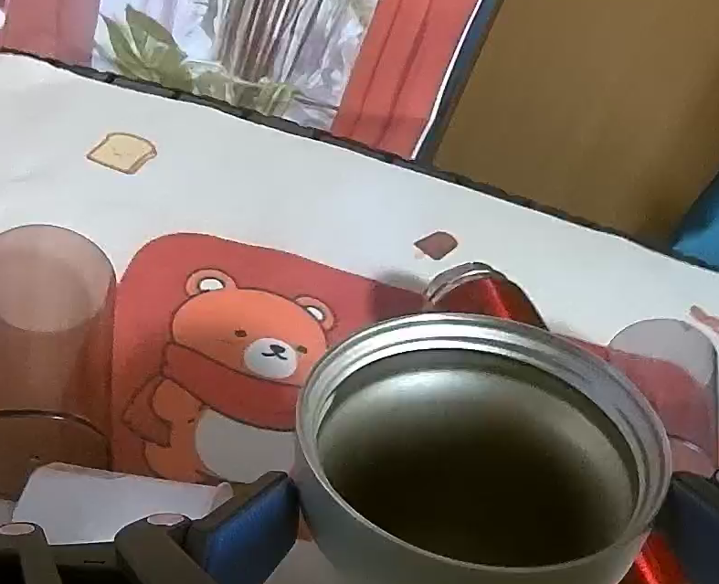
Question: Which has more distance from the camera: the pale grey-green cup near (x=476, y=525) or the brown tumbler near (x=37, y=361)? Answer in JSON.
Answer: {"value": "brown tumbler"}

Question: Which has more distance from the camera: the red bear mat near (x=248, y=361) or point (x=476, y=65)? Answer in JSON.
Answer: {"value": "point (x=476, y=65)"}

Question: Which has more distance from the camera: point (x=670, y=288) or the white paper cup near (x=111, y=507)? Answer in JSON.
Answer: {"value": "point (x=670, y=288)"}

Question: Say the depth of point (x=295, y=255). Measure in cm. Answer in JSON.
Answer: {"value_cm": 40.3}

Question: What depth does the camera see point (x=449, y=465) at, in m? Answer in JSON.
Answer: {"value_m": 0.163}

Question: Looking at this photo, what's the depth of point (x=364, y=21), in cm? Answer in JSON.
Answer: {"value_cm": 65.2}

